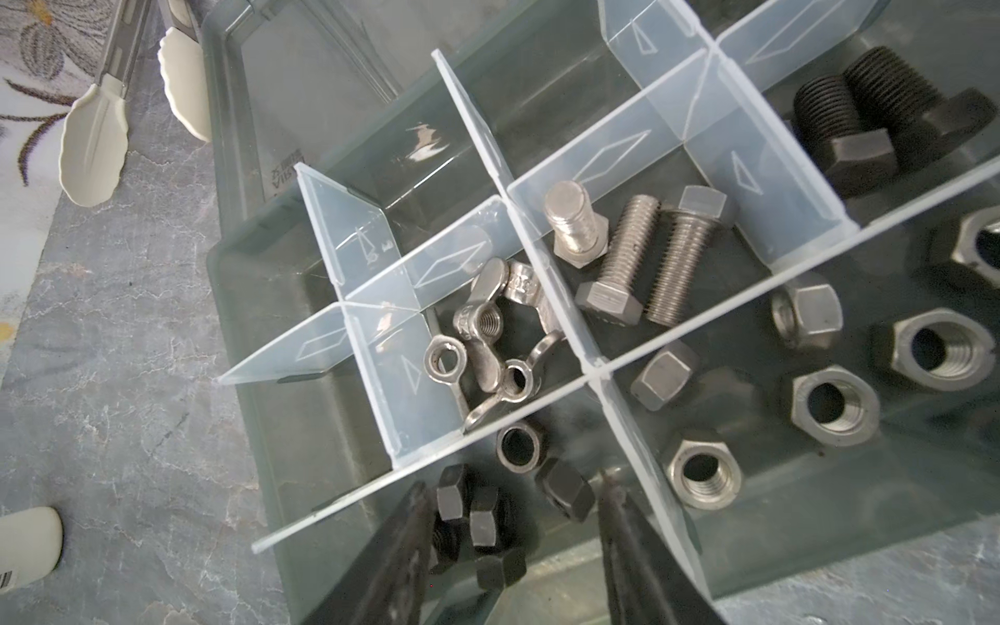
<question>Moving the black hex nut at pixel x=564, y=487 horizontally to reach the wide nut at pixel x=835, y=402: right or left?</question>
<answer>right</answer>
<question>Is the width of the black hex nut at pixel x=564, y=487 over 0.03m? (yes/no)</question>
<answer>no</answer>
